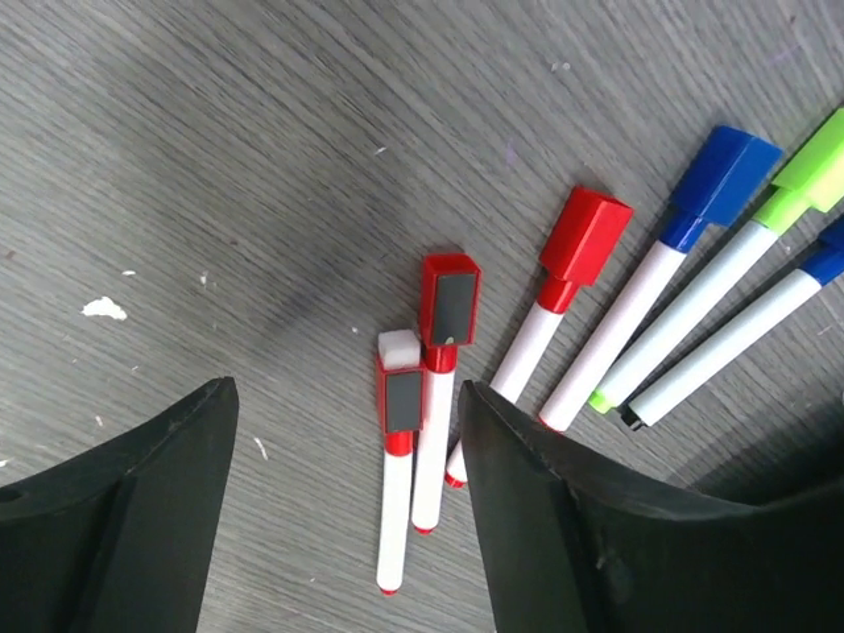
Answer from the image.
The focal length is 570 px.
(1) distance from fingertips to the red pen cap at (x=594, y=220)?
(1) 2.2 cm
(2) 7.8 cm
(3) 4.1 cm
Solution: 2
(2) Am I to the right of the blue pen at (x=737, y=157), meaning I should slide left?
(1) Yes
(2) No
Solution: 2
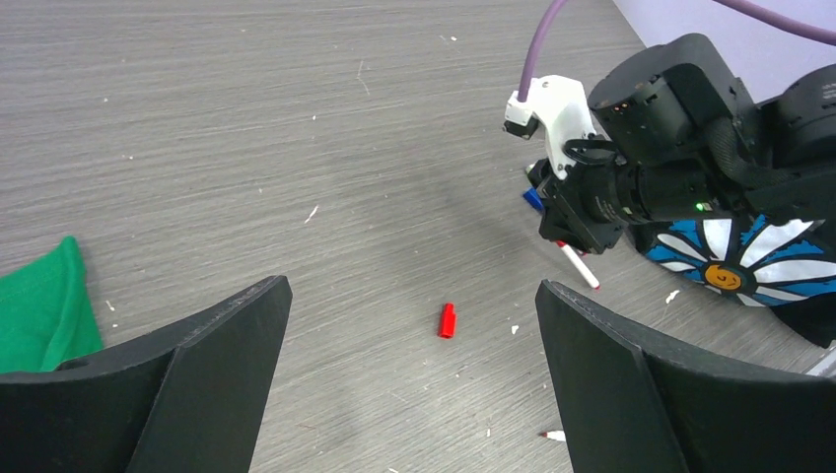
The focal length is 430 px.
(3) distance from fingertips to the white pen at (x=588, y=276)?
(1) 79.9 cm
(2) 161.3 cm
(3) 39.6 cm
(4) 19.6 cm
Solution: 3
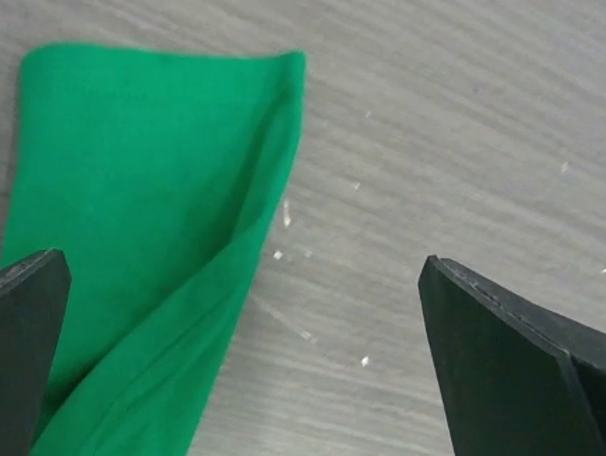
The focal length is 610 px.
(4) distance from fingertips to the green cloth at (x=157, y=132)?
(1) 8.7 cm
(2) 4.6 cm
Solution: 1
